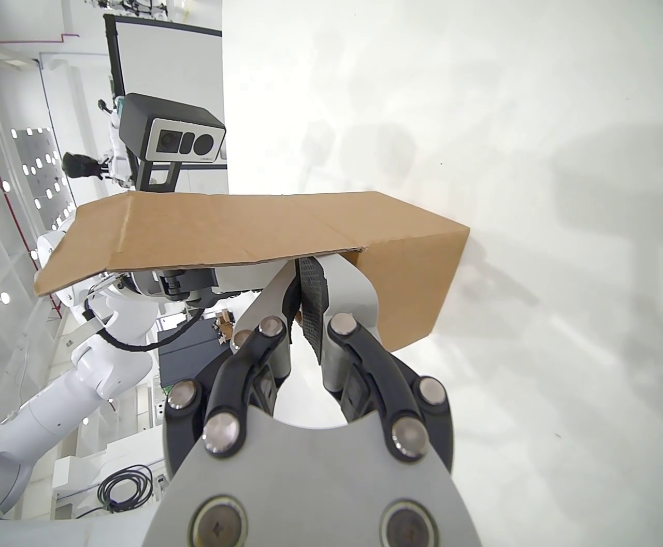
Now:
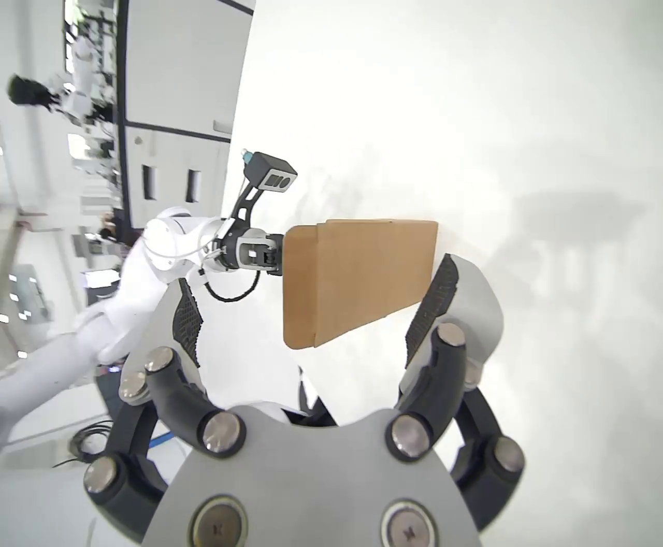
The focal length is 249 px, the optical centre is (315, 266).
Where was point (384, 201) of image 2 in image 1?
[360, 152]
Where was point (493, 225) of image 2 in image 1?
[531, 107]
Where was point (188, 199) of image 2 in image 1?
hidden
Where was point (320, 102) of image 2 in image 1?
[280, 72]
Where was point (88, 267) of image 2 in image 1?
[162, 311]
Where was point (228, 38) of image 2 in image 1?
[221, 66]
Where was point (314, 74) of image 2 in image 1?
[270, 46]
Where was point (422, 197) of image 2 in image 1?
[405, 120]
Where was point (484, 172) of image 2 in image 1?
[485, 26]
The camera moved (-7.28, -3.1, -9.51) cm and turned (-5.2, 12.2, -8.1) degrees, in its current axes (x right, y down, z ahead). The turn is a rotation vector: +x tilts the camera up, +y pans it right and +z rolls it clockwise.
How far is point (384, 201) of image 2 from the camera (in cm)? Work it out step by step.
Same point in image 1: (360, 152)
Lens distortion: small
Without the rotation = (360, 152) rotated by (5.2, -12.2, 8.1) degrees = (325, 130)
Shift in y = 130 - 201 = -71 px
Pixels from centre = 130 - 266 = -136 px
Depth = (focal length * move down - pixels from centre * move ahead) / shift = (249 * (-3.1) - (-136) * (-9.51)) / (-71) = (-771.9 - 1293.36) / (-71) = -2065.26 / (-71) = 29.1 cm
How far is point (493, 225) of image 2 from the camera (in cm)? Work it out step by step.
Same point in image 1: (531, 107)
Lens distortion: too large to triangulate
Depth ≈ 20.6 cm
